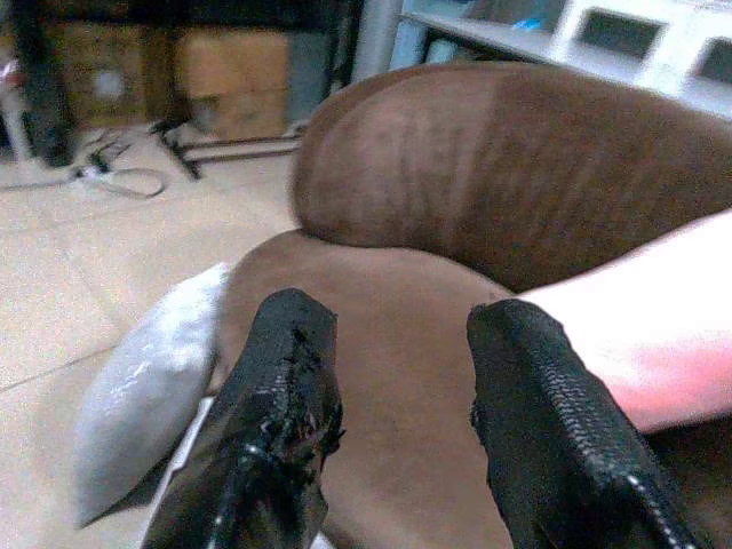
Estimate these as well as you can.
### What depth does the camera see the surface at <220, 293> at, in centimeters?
77.2 cm

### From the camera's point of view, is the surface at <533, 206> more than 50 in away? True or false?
False

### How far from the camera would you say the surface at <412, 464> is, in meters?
0.504 m

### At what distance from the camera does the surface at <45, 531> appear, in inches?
29.3 in

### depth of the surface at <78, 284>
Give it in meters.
1.190 m

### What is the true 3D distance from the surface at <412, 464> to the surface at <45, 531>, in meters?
0.648 m

